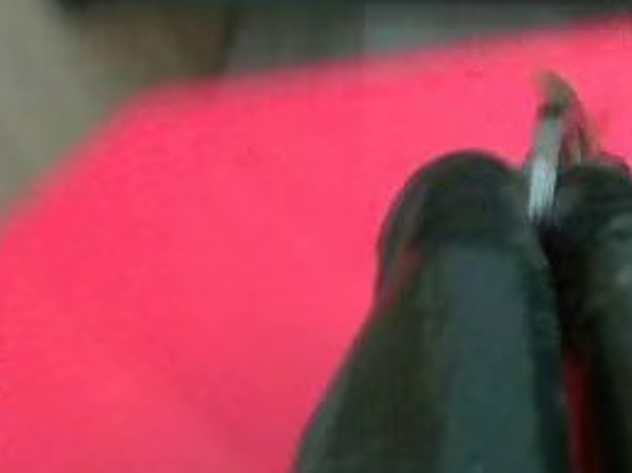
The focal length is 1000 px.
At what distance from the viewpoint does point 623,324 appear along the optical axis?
0.064 m

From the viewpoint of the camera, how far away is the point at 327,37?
87.2 cm

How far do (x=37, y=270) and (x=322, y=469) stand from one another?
195 millimetres

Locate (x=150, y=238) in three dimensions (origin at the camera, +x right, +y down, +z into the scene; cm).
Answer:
(-3.8, 0.0, 24.3)

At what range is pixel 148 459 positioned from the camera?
215 millimetres

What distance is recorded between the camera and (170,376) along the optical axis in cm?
22.3

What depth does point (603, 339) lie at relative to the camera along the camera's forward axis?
2.54 inches

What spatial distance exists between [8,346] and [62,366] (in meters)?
0.016

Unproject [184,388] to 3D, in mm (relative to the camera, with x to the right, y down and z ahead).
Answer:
(-27, 31, 221)

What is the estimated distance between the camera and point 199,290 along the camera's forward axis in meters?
0.232

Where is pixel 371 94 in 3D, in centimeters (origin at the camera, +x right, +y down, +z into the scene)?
(1.4, -3.6, 24.7)

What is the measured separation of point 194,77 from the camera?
0.812 m

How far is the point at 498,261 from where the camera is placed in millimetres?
67

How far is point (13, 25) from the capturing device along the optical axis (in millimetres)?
575
